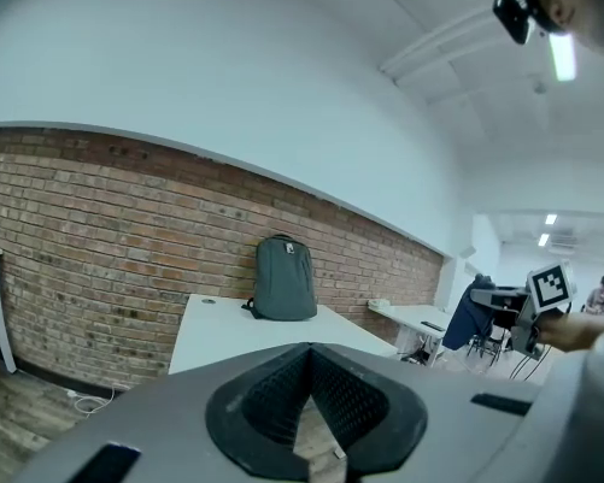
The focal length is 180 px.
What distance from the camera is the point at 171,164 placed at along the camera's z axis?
2.459 feet

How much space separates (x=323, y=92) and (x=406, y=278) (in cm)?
171.5

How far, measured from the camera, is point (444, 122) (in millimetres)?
1745

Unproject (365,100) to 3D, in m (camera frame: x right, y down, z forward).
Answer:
(0.446, -1.014, 1.091)

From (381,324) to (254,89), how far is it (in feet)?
6.371

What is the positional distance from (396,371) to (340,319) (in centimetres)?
93.8

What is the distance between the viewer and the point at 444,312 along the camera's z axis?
1.540m

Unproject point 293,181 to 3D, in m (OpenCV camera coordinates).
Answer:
(-0.044, -0.312, 0.918)

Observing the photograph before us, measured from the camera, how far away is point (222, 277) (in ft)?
2.886

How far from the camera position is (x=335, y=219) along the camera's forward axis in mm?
1195

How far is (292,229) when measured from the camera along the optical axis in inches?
41.52

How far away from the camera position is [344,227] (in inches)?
48.42

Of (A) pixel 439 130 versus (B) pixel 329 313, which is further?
(A) pixel 439 130

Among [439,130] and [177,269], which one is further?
[439,130]

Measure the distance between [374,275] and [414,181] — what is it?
0.874m

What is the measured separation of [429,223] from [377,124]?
103.2 cm

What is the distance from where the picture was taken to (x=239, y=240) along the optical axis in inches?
36.16

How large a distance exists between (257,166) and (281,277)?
20.70 inches

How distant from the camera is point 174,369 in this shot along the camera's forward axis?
300 mm

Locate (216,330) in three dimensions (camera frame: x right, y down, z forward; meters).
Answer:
(-0.292, 0.298, 0.539)

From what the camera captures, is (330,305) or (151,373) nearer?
(151,373)

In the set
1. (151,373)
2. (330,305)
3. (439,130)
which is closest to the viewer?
(151,373)

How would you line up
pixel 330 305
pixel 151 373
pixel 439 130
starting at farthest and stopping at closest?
1. pixel 439 130
2. pixel 330 305
3. pixel 151 373
